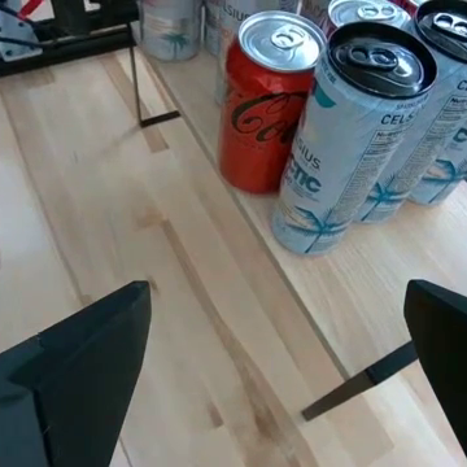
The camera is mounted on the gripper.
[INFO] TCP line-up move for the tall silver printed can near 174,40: 0.077 m left, then 0.083 m up
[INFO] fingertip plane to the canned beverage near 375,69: 0.115 m
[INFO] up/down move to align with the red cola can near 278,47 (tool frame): 0.070 m up
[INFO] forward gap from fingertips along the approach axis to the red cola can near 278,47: 0.171 m
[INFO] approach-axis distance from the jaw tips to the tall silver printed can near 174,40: 0.316 m
